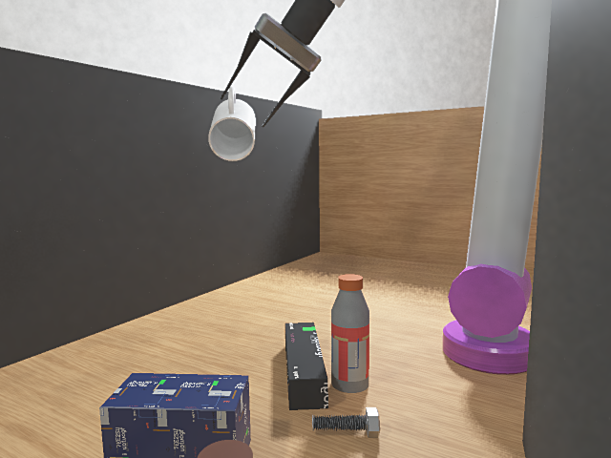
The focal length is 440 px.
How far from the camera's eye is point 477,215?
23.38 inches

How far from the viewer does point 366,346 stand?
1.750ft

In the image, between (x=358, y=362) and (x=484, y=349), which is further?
(x=484, y=349)

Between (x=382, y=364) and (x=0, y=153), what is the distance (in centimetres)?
60.0

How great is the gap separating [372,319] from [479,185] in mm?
316

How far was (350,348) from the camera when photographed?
0.526m

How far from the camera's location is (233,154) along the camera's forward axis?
0.806 m

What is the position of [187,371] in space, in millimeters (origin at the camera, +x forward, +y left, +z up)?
(593, 161, -195)

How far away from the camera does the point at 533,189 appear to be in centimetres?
56.8

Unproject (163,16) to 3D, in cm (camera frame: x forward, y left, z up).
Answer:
(234.7, 76.5, 114.5)

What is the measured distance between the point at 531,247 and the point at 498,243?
1.922 feet

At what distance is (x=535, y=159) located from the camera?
0.559 metres

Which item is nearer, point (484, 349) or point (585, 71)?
point (585, 71)

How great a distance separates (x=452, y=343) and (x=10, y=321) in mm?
624

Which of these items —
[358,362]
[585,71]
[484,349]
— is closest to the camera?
[585,71]

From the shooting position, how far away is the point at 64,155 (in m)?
0.664

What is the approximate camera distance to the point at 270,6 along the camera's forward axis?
8.452ft
